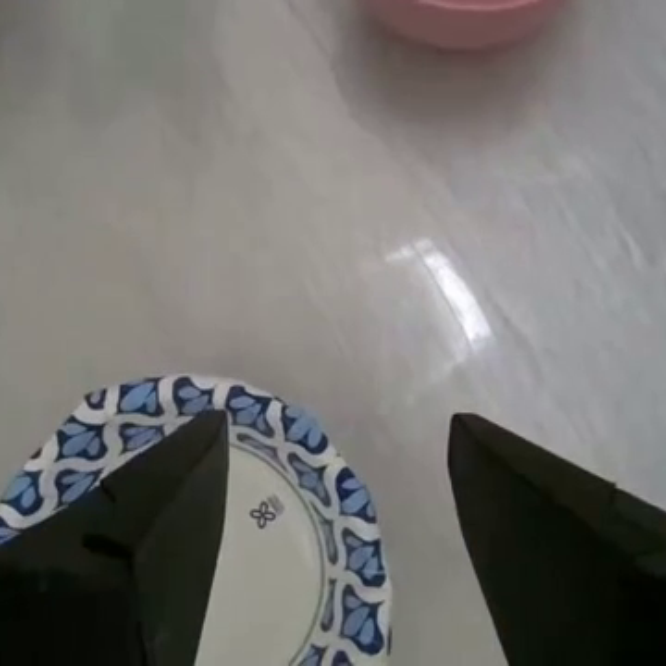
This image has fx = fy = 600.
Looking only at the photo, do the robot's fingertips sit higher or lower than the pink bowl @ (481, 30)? lower
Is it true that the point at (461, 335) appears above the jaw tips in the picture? yes
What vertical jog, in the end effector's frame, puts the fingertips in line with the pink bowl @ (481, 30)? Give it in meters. up by 0.096
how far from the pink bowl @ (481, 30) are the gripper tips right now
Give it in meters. 0.273
